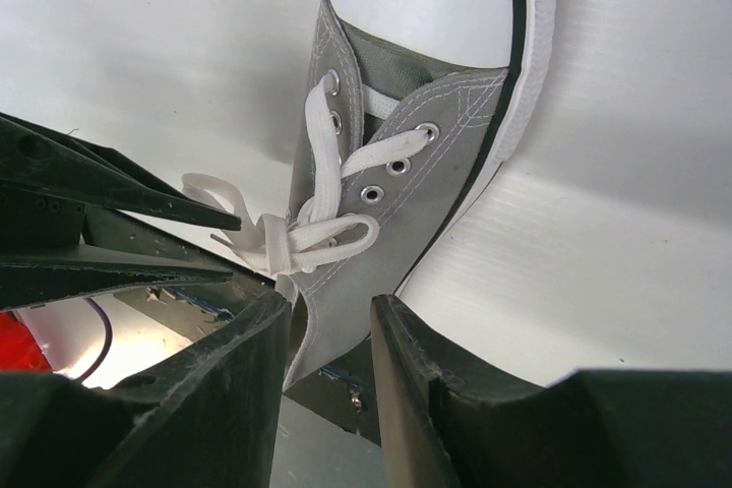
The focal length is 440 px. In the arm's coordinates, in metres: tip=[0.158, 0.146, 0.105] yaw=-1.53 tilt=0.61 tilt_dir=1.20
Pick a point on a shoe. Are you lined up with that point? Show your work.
Shoe: pixel (416, 119)
Where the gripper would land, going straight down: (398, 222)
Error right in the picture ≈ 0.003 m
Error up in the picture ≈ 0.047 m
Picture right, in the arm's axes = (cos(yaw), sin(yaw)) = (cos(-1.53), sin(-1.53)) = (0.041, -0.999)
Picture up, in the arm's axes = (-sin(yaw), cos(yaw)) = (0.999, 0.041)
Move = error right × picture right + error up × picture up = 0.003 × (0.041, -0.999) + 0.047 × (0.999, 0.041) = (0.047, -0.001) m
Goal = tip + move = (0.158, 0.146) + (0.047, -0.001) = (0.205, 0.145) m
Distance to move = √(0.047² + (-0.001)²) = 0.047 m
Lined up (within 0.02 m)? 0.047 ≥ 0.02, so no
